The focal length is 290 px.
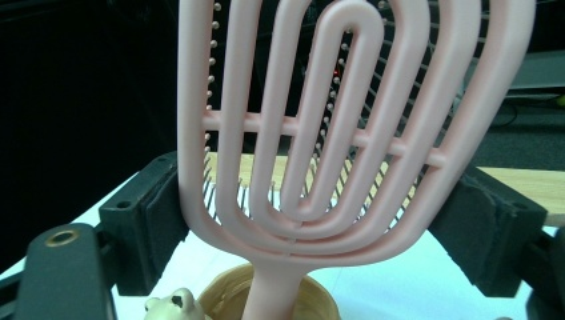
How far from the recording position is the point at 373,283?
8.30 inches

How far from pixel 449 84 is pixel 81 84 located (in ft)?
3.78

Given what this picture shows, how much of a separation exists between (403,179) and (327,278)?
0.17m

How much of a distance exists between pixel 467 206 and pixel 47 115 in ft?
3.62

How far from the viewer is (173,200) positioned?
8.1 cm

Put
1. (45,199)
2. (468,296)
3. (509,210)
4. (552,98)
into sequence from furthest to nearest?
(552,98)
(45,199)
(468,296)
(509,210)

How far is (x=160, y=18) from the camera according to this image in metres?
1.12

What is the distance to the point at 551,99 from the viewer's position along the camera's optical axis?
1431 mm

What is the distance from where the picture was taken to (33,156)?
84.5cm

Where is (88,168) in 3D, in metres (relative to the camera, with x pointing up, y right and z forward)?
(-0.030, -0.663, 0.987)

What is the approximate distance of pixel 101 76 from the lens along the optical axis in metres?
1.01

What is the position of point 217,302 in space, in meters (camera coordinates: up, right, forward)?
(-0.075, -0.034, 0.153)

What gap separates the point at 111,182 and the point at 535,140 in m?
1.78

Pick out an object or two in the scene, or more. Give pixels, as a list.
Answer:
- brush (347, 126)

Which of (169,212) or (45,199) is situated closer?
(169,212)

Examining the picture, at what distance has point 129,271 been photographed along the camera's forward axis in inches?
2.67

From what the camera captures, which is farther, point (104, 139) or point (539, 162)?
point (539, 162)

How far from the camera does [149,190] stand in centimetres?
7.2
